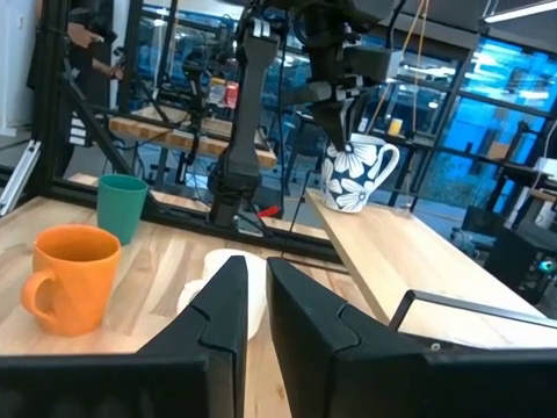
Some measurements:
If the image is revealed gradually from the bottom up, which of the blue-and-white flower-patterned mug or the cup appears first? the cup
Is this statement false or true: the blue-and-white flower-patterned mug is not to the left of the cup? true
If a sideways scanning beam hits the blue-and-white flower-patterned mug after the cup, is it travelling toward the right or left? right
